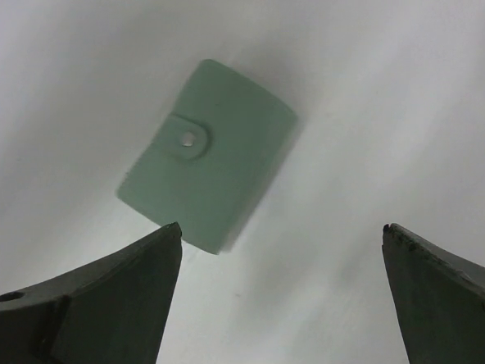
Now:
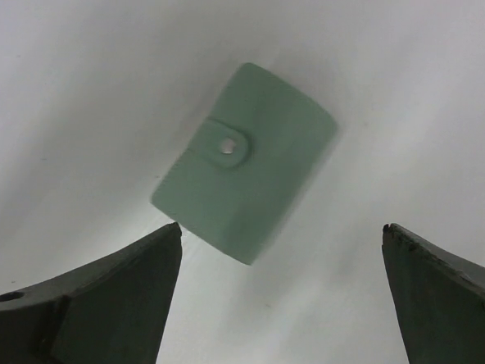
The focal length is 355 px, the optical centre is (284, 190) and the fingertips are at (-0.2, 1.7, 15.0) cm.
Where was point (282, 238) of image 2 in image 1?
[250, 229]
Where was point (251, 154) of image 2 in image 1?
[211, 146]
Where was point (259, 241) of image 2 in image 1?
[224, 231]
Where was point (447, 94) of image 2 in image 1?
[407, 84]
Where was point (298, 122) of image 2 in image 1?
[257, 114]
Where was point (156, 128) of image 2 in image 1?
[124, 126]
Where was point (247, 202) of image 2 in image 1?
[209, 192]
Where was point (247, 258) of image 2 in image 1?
[213, 248]
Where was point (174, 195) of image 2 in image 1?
[140, 188]
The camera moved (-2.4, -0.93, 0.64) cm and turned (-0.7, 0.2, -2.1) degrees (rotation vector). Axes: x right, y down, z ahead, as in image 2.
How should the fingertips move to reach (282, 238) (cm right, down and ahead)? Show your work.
Same point in image 1: (250, 229)
Lens distortion: small
Without the rotation = (250, 229) rotated by (0.7, -0.2, 2.1) degrees = (247, 223)
Disparity in x = 247 − 282 = -35 px
Pixels from centre = 247 − 284 = -37 px
Depth = (focal length × move right − pixels from centre × move ahead) / disparity = (355 × (-2.4) − (-37) × 0.64) / (-35) = (-852 − (-23.68)) / (-35) = -828.32 / (-35) = 23.7 cm
Right of the camera = (x − centre x) × depth / focal length = (282 − 284) × 23.7 / 355 = -0.1 cm
Down from the camera = (y − centre y) × depth / focal length = (238 − 190) × 23.7 / 355 = 3.2 cm
Offset = (right, down, depth) − fingertips = (-0.1, 3.2, 23.7) − (-0.2, 1.7, 15.0) = (0.1, 1.5, 8.7) cm
Between the fingers? no
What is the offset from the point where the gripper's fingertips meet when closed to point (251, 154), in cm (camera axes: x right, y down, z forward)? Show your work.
Same point in image 1: (211, 146)
Lens distortion: small
Without the rotation = (211, 146) rotated by (0.7, -0.2, 2.1) degrees = (211, 139)
Disparity in x = 211 − 251 = -40 px
Pixels from centre = 211 − 284 = -73 px
Depth = (focal length × move right − pixels from centre × move ahead) / disparity = (355 × (-2.4) − (-73) × 0.64) / (-40) = (-852 − (-46.72)) / (-40) = -805.28 / (-40) = 20.1 cm
Right of the camera = (x − centre x) × depth / focal length = (251 − 284) × 20.1 / 355 = -1.9 cm
Down from the camera = (y − centre y) × depth / focal length = (154 − 190) × 20.1 / 355 = -2.0 cm
Offset = (right, down, depth) − fingertips = (-1.9, -2.0, 20.1) − (-0.2, 1.7, 15.0) = (-1.7, -3.7, 5.1) cm
Between the fingers? no
